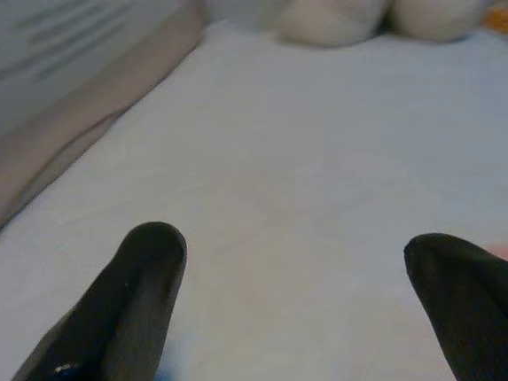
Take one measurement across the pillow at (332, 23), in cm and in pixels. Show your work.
Actual size: about 23.9 cm
Endpoints: (279, 23), (379, 23)
Size in pixels = 379 - 279 = 100 px
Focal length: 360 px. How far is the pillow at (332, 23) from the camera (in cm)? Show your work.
Depth = focal length * actual size / size in pixels = 360 * 23.9 / 100 = 86.0 cm
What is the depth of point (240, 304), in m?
0.307
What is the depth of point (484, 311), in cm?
7.1
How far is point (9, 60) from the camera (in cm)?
45.3
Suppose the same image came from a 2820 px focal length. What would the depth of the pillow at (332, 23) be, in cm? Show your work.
Depth = focal length * actual size / size in pixels = 2820 * 23.9 / 100 = 674.0 cm
